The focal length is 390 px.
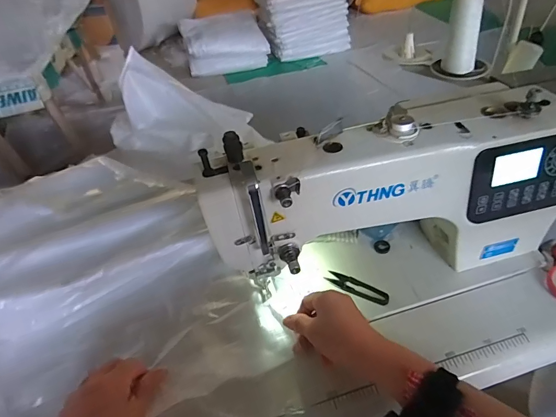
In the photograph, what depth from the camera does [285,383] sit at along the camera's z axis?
0.466 metres

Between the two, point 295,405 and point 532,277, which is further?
point 532,277

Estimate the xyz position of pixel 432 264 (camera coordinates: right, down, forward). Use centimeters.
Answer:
(24.0, 8.6, 57.6)

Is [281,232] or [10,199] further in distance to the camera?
[10,199]

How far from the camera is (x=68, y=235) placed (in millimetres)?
649

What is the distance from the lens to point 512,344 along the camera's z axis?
1.524 ft

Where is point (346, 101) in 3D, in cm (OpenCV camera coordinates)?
(46.2, -71.4, 253.0)

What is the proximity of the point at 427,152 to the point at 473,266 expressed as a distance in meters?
0.239

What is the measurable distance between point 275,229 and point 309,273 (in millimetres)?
177

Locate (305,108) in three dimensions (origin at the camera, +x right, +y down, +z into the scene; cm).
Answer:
(20.4, -69.6, 269.2)

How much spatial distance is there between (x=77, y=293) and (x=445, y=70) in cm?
81.3

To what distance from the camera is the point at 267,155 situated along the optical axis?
16.74 inches

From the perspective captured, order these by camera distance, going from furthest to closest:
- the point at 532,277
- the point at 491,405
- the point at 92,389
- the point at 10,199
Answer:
the point at 10,199, the point at 532,277, the point at 92,389, the point at 491,405

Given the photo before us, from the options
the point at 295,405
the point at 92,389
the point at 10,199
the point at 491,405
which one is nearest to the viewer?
the point at 491,405

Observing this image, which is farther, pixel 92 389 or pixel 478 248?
pixel 478 248

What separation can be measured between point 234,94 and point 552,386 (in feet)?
8.473

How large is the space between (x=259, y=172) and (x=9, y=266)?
0.419 metres

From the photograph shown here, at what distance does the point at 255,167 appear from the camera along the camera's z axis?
41.0 cm

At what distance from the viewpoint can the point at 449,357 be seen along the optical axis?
462 mm

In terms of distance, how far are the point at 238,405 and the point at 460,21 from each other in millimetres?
806

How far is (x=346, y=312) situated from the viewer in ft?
1.464

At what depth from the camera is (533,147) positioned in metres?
0.422

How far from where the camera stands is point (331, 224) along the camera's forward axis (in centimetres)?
44.3
